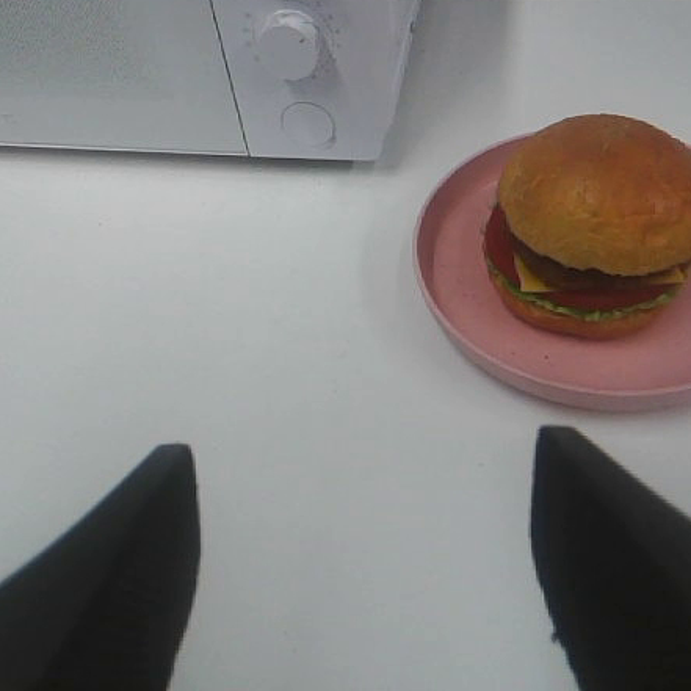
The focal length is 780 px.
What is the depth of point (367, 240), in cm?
49.6
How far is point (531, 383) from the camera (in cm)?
39.2
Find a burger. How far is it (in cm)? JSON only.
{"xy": [602, 220], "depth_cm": 36.5}
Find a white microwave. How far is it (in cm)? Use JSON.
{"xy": [232, 47], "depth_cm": 46.7}
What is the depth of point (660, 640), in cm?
7.8
